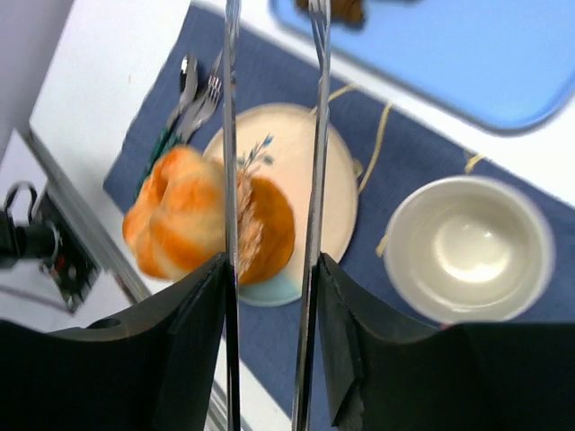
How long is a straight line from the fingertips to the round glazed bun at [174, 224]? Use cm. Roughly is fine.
13cm
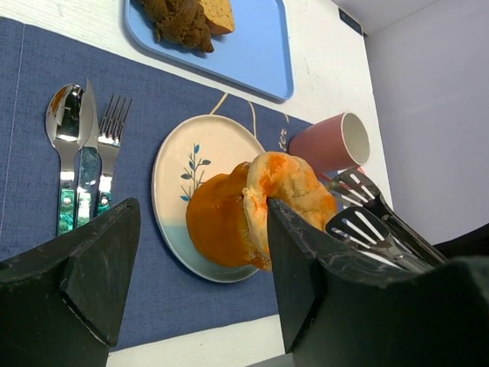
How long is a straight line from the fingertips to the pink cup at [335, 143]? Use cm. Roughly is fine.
37cm
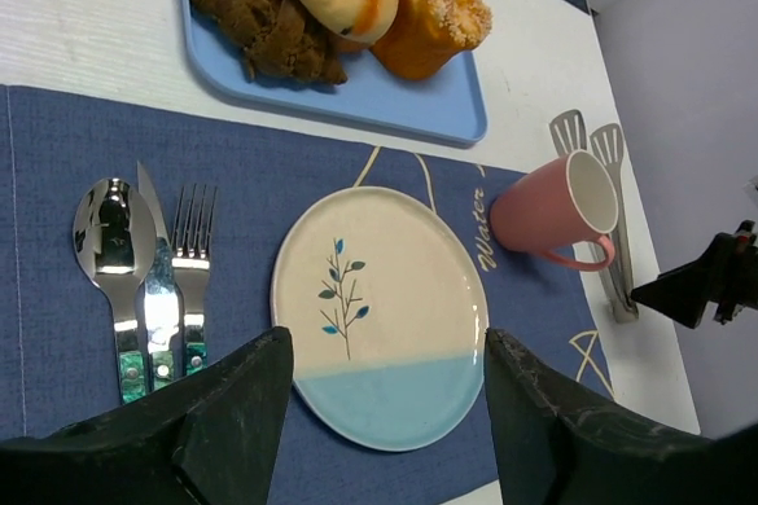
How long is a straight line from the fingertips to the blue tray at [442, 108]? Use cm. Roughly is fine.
42cm
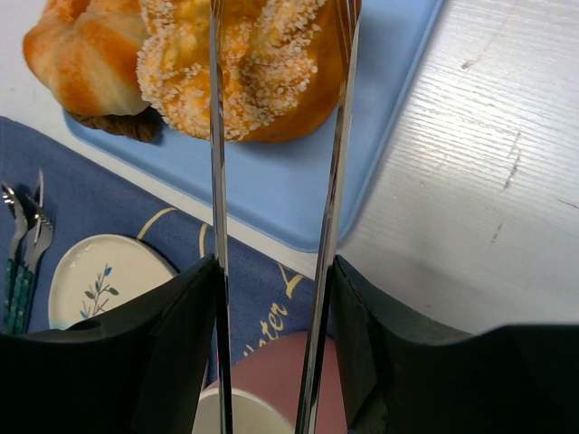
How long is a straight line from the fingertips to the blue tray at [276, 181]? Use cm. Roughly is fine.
12cm
